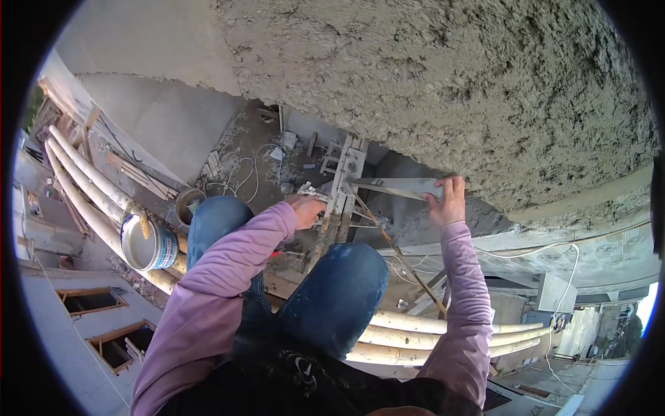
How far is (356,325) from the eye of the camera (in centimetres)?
40.5

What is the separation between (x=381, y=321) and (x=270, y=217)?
666 millimetres

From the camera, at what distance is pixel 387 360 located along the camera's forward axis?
69.4 centimetres

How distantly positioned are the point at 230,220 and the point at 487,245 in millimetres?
1028

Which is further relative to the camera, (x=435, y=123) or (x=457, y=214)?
(x=457, y=214)

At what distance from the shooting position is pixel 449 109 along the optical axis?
291 mm

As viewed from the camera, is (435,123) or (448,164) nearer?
(435,123)

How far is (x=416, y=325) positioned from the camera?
79.4 centimetres

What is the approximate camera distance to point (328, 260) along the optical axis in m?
0.452

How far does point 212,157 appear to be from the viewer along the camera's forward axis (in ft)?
11.027

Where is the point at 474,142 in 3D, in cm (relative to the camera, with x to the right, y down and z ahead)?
(25.2, -11.9, 33.3)

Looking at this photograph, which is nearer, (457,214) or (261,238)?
(261,238)

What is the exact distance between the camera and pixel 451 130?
1.100ft

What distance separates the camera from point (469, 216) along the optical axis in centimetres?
99.7

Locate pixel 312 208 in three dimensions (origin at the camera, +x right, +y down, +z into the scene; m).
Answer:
(-0.062, 0.005, 0.465)

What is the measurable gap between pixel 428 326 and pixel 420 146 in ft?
2.661

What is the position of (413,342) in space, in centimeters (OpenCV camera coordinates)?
(32.2, 60.3, 76.9)

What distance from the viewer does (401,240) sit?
173.0 centimetres

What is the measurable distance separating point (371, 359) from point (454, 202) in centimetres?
68.2

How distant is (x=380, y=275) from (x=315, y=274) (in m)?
0.139

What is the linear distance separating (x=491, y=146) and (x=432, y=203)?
0.200 metres
